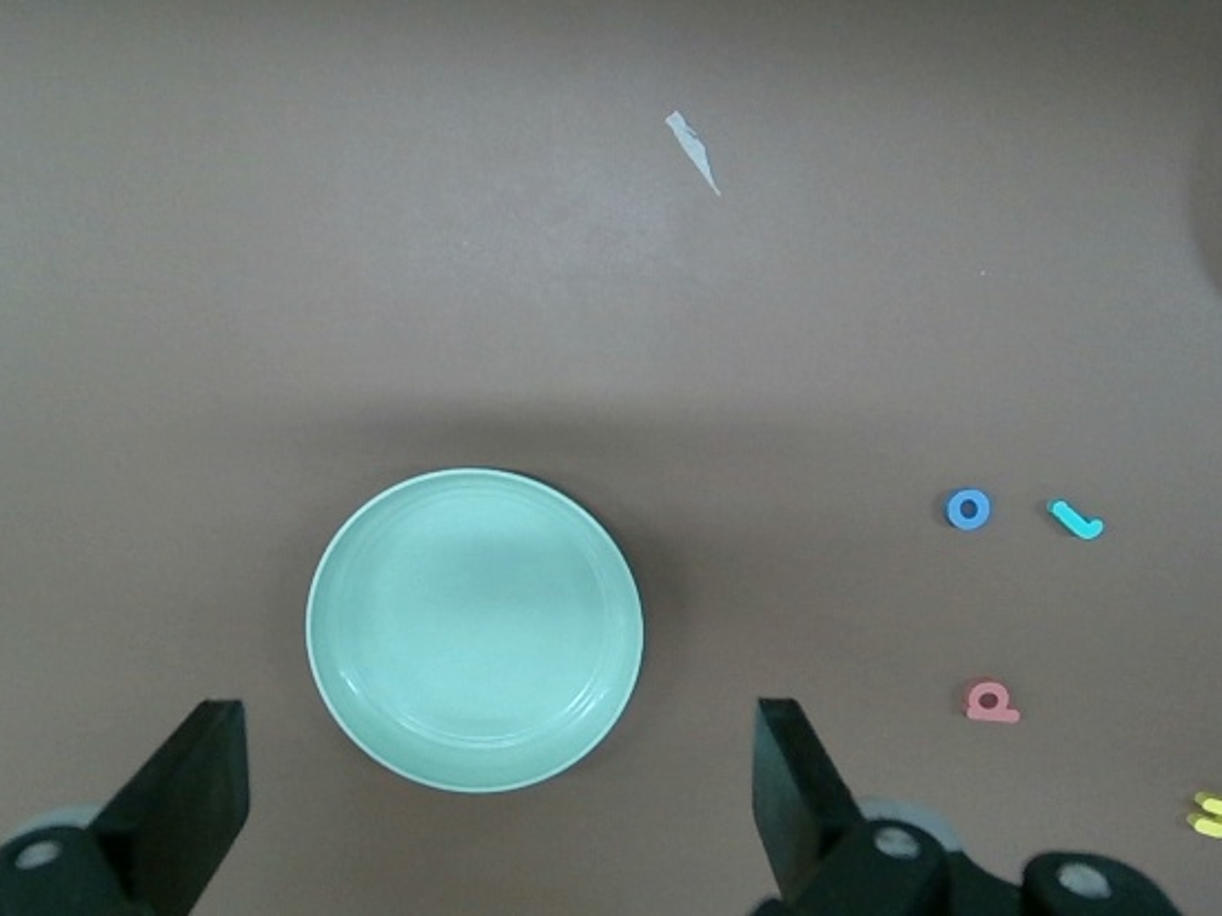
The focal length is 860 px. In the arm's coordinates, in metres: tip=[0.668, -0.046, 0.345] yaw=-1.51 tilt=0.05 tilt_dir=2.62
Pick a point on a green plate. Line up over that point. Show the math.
Green plate: pixel (475, 628)
Where the gripper would land: (556, 420)
Offset right in the image ≈ -0.051 m
Offset up in the image ≈ -0.126 m
Image right, in the arm's axes = (cos(yaw), sin(yaw)) = (cos(-1.51), sin(-1.51)) = (0.061, -0.998)
Image up, in the arm's axes = (-sin(yaw), cos(yaw)) = (0.998, 0.061)
Move = offset right · image right + offset up · image up = -0.051 · (0.061, -0.998) + (-0.126) · (0.998, 0.061) = (-0.129, 0.043) m
Goal = tip + move = (0.668, -0.046) + (-0.129, 0.043) = (0.539, -0.003) m
Distance to move = √((-0.129)² + 0.043²) = 0.136 m
Lined up to begin with (within 0.02 m)? 0.136 ≥ 0.02, so no
